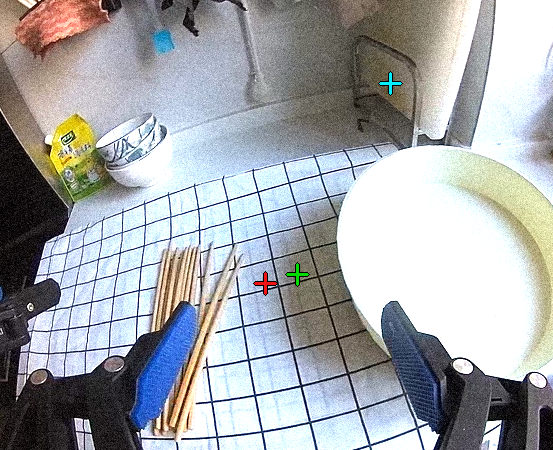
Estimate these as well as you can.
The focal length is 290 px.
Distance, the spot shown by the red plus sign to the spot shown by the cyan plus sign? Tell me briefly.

I'd say 36.2 cm.

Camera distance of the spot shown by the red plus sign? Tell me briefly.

About 33.0 cm from the camera.

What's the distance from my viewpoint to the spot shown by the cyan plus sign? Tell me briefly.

About 39.6 cm from the camera.

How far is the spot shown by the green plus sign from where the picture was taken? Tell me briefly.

Close to 33.0 cm.

